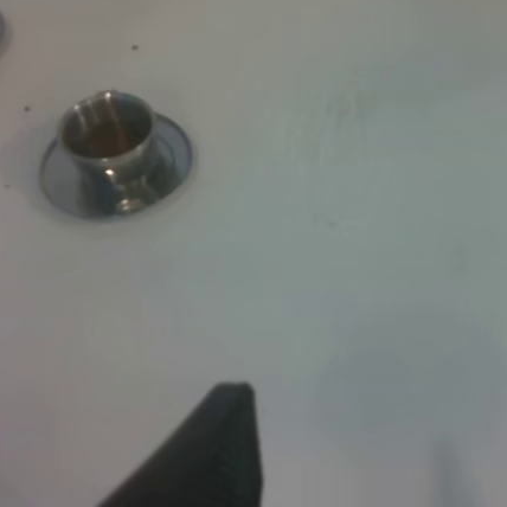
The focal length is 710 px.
[INFO] the cup at pixel (106, 140) left or right of hand: left
[INFO] the cup at pixel (106, 140) distance to camera: 445 mm
